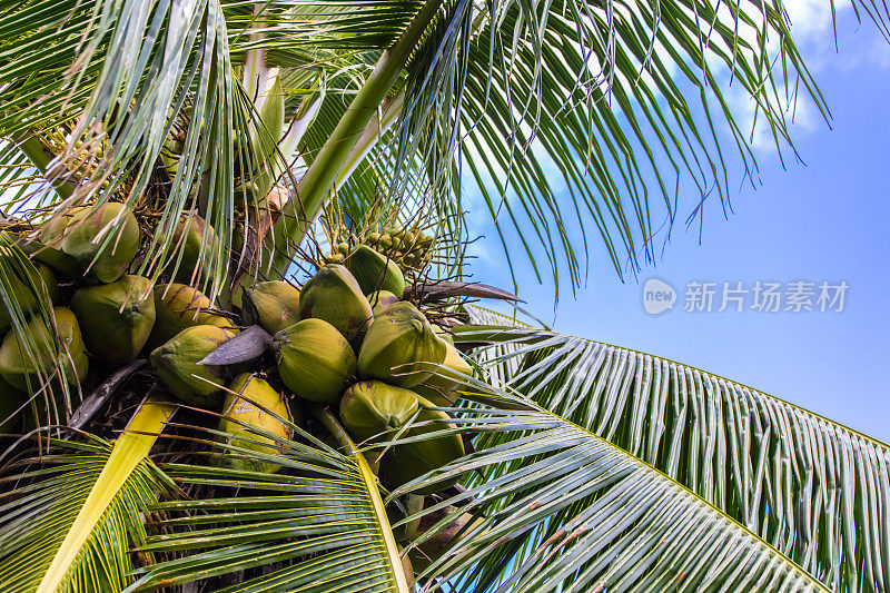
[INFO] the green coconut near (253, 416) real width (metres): 0.17
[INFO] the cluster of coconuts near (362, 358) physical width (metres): 0.67
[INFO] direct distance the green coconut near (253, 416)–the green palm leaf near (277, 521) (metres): 0.31
